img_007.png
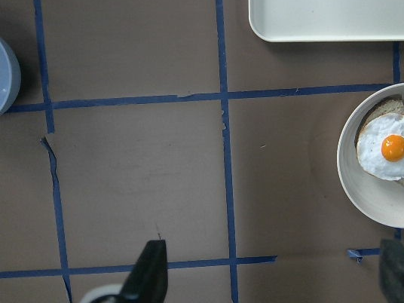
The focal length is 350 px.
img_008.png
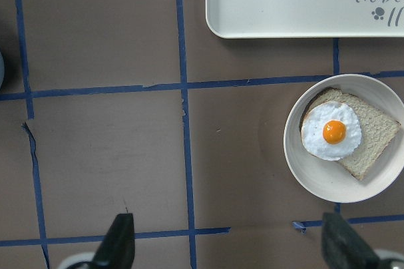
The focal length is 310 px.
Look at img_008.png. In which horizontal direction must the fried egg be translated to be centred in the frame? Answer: Left
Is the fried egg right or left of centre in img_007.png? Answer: Right
